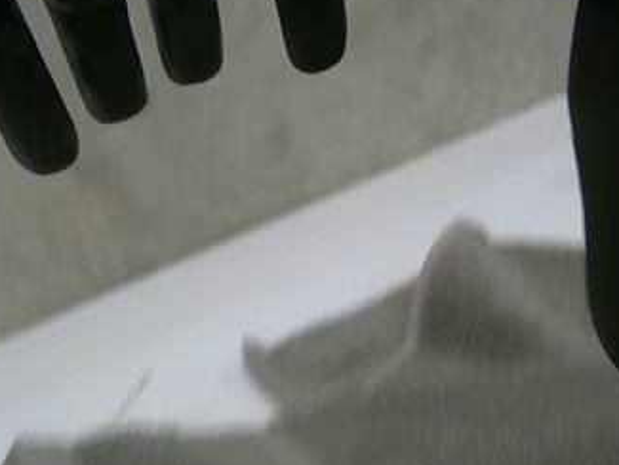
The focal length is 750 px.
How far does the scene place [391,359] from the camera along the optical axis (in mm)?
414

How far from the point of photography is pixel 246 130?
735 millimetres

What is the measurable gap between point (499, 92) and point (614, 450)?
0.665m

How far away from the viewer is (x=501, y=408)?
1.100 feet

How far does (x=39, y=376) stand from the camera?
55.5cm

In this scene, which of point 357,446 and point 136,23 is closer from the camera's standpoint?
point 357,446

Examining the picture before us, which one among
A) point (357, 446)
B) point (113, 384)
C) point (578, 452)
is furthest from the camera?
point (113, 384)

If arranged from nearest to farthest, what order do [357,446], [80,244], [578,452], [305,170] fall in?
[578,452]
[357,446]
[80,244]
[305,170]

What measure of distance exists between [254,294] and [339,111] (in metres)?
0.276

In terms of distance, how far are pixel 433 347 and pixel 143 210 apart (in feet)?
1.203

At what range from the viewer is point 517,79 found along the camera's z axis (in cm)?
90.9

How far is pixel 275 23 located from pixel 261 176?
14.7 cm

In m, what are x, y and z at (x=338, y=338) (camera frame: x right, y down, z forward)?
(0.018, 0.066, 0.460)

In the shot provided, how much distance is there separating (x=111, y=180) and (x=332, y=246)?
8.12 inches

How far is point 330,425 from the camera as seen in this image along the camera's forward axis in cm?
36.3

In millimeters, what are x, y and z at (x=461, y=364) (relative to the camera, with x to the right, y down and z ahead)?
(79, 69, 382)

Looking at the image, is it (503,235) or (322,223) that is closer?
(503,235)

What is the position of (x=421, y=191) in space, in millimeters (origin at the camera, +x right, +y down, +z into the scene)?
(111, -40, 744)

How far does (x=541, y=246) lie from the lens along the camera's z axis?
497 mm

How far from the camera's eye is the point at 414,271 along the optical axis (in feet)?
1.730

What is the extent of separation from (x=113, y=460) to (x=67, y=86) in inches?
14.71

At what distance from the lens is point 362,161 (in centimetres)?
80.6

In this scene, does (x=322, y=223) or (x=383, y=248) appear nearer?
(x=383, y=248)
